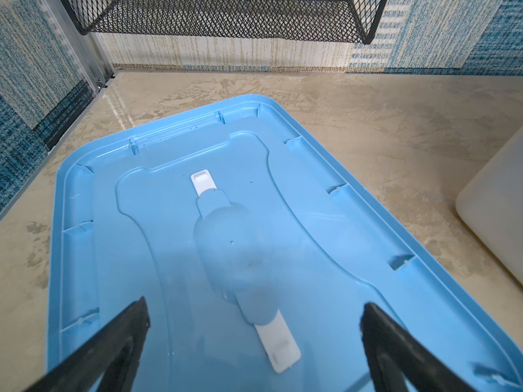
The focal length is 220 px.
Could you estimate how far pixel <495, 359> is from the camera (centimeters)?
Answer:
14.2 centimeters
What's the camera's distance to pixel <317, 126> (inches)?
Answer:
10.9 inches
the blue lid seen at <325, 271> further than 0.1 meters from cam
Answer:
Yes
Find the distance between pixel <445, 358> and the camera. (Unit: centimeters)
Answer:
14.2 centimeters
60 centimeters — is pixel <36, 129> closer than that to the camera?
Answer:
Yes
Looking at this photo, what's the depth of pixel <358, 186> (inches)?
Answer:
8.0 inches
